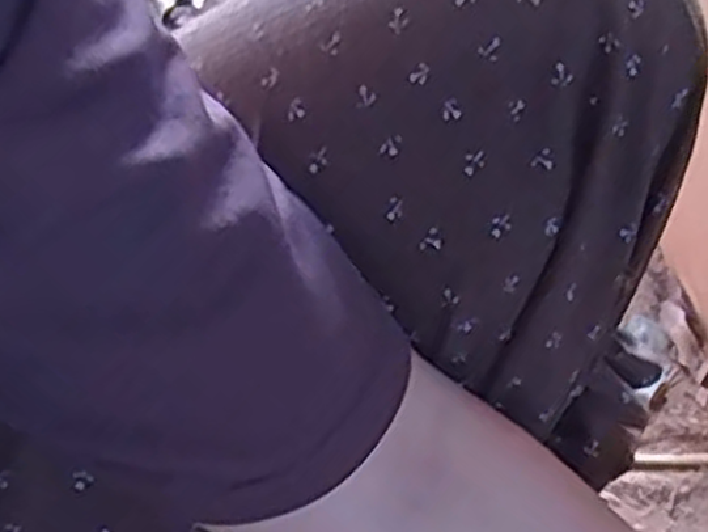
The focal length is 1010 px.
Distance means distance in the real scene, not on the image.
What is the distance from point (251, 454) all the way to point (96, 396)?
4.2 centimetres

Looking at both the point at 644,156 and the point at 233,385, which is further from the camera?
the point at 644,156

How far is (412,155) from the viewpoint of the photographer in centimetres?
31.2

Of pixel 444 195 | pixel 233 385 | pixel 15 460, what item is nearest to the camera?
pixel 233 385

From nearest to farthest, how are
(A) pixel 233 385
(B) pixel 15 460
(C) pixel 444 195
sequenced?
(A) pixel 233 385
(C) pixel 444 195
(B) pixel 15 460

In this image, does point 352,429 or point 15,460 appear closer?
point 352,429

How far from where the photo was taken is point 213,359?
0.268 m

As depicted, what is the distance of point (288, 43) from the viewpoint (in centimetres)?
32.5

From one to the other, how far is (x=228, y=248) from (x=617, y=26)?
13.5 centimetres

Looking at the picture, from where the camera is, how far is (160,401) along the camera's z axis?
0.272m

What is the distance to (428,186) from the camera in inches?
12.34

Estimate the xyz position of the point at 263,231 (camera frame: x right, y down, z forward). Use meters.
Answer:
(-0.022, -0.009, 0.270)

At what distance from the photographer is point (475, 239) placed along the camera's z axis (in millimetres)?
316

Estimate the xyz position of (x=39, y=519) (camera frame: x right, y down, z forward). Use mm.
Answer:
(-100, 83, 351)

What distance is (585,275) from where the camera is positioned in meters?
0.334

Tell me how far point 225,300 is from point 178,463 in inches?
1.95

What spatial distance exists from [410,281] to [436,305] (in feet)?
0.040

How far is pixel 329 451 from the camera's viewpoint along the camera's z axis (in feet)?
0.935

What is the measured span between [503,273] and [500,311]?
0.016 meters

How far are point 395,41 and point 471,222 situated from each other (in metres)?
0.059

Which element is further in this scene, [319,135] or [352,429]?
[319,135]

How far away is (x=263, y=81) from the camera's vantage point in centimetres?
32.6

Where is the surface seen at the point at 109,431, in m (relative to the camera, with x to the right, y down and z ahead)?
(-0.061, 0.043, 0.276)
